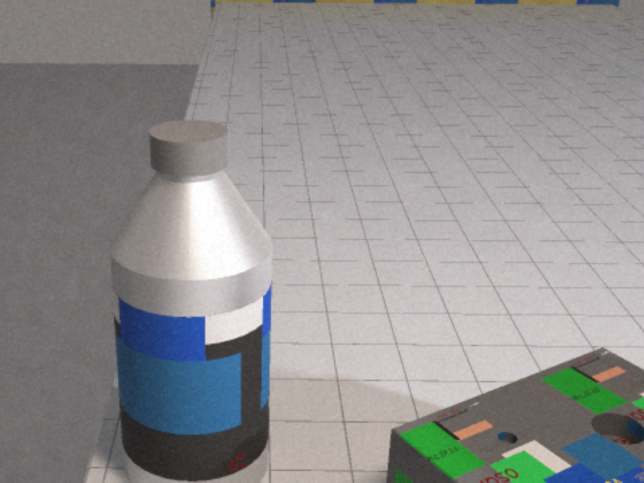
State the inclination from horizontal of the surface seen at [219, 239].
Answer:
57°.
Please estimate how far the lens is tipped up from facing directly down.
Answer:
66°.
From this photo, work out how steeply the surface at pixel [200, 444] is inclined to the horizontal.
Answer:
90°.
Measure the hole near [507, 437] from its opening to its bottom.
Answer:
0.004 metres.
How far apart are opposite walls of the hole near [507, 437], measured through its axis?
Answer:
0.007 metres.
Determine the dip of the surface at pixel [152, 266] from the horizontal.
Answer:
57°.
